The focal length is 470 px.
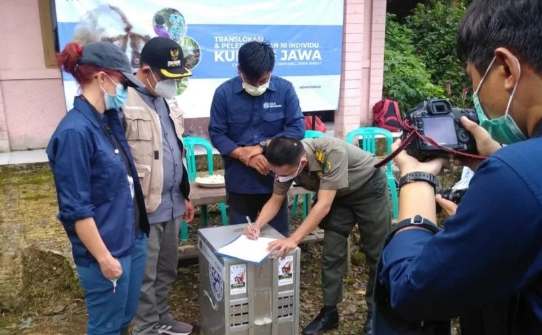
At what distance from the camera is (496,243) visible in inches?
28.9

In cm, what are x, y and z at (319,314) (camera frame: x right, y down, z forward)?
(32, 98, 313)

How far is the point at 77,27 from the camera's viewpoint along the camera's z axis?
4.29 metres

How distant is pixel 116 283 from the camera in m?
2.07

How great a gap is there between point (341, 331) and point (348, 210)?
0.82m

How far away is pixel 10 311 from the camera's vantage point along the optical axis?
3.15m

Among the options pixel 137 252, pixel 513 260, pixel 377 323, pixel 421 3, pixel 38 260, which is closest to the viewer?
pixel 513 260

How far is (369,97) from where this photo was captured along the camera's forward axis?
6121 mm

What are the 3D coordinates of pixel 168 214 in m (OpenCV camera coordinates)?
(-0.60, 0.27, 2.72)

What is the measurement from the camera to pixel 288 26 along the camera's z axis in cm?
523

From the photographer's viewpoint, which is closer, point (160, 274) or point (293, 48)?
point (160, 274)

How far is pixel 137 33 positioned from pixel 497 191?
14.4 feet

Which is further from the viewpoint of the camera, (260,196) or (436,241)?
(260,196)

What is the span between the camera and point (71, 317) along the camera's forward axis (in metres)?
3.15

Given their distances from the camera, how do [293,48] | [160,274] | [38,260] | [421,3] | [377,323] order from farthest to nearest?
1. [421,3]
2. [293,48]
3. [38,260]
4. [160,274]
5. [377,323]

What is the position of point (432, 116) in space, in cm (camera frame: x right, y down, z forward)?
(42, -13, 122)

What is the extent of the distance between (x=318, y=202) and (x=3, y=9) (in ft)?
12.1

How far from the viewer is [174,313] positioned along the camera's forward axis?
10.8ft

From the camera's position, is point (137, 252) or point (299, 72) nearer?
point (137, 252)

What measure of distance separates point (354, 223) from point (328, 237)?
200 mm

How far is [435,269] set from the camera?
80 cm

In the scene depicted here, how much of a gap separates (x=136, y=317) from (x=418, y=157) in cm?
217

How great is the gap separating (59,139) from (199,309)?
1838 mm
